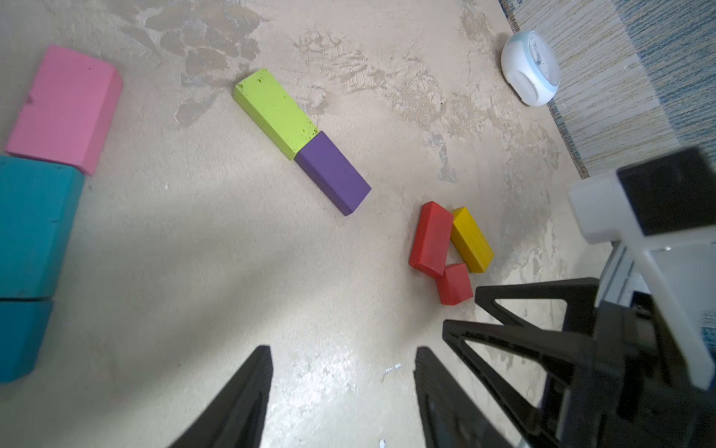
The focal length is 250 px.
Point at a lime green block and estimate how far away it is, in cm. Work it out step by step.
Pixel: (262, 97)
Opposite edges: (259, 126), (291, 98)
Size in pixels = sqrt((291 - 259)^2 + (126 - 98)^2) = 43 px
True size: about 3.2 cm
Distance = focal length * true size / size in pixels = 250 * 3.2 / 43 = 18.6 cm
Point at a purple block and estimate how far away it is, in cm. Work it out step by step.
Pixel: (322, 161)
Opposite edges: (307, 143), (359, 203)
Size in pixels = sqrt((359 - 307)^2 + (203 - 143)^2) = 79 px
True size: about 5.9 cm
Distance = focal length * true size / size in pixels = 250 * 5.9 / 79 = 18.7 cm
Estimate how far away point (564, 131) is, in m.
0.48
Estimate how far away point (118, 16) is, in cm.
16.4
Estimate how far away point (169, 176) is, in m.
0.16
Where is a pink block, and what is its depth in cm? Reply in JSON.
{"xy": [60, 129], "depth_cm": 12.9}
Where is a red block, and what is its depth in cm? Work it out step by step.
Pixel: (429, 255)
Opposite edges: (424, 273), (440, 206)
Size in pixels = sqrt((440 - 424)^2 + (273 - 206)^2) = 69 px
True size: about 6.4 cm
Distance = focal length * true size / size in pixels = 250 * 6.4 / 69 = 23.2 cm
